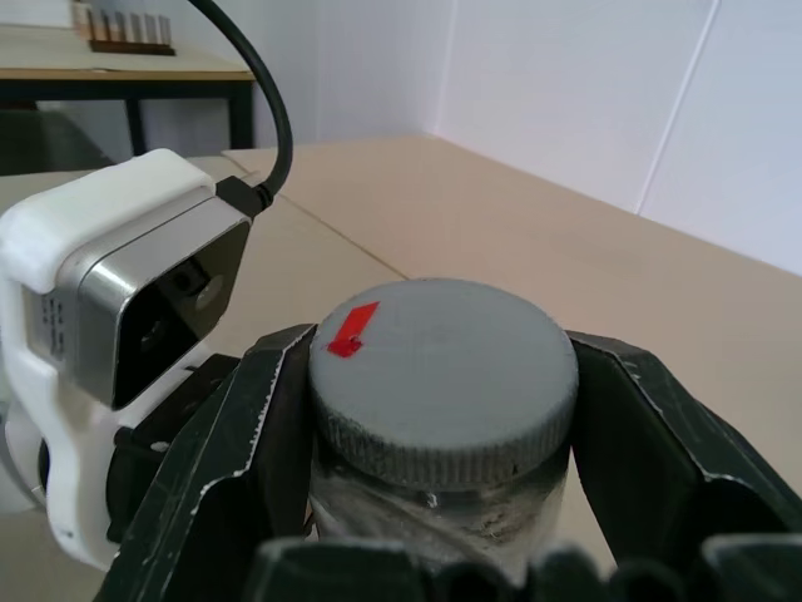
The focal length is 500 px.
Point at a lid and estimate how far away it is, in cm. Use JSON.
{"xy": [444, 379], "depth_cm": 8.0}
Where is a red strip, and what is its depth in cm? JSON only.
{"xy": [346, 344], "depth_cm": 8.8}
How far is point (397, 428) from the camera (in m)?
0.072
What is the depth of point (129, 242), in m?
0.100
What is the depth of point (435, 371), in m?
0.082
